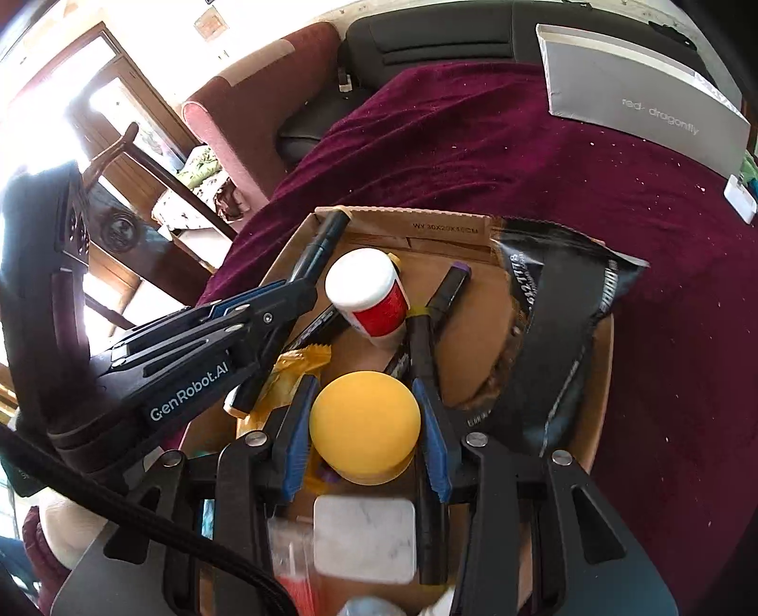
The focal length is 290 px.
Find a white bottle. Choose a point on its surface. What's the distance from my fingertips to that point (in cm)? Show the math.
Where the fingertips would meet: pixel (366, 392), depth ≈ 12.9 cm
White bottle: pixel (365, 285), depth ≈ 12.7 cm
Forward = object depth - fingertip depth = 12.7 - 12.9 = -0.2 cm
Right of the fingertips ≈ -0.1 cm
Down from the fingertips ≈ -4.8 cm
Distance = √(forward² + right² + down²) = √((-0.2)² + (-0.1)² + (-4.8)²) = 4.8 cm
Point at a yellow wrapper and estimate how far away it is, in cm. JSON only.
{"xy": [303, 360], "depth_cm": 15.2}
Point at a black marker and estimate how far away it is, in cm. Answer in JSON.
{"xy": [322, 242], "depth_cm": 17.3}
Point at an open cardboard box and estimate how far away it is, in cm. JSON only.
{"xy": [427, 223], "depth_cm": 16.4}
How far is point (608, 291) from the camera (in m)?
0.084
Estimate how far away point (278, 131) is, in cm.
105.0
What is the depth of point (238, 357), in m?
0.104
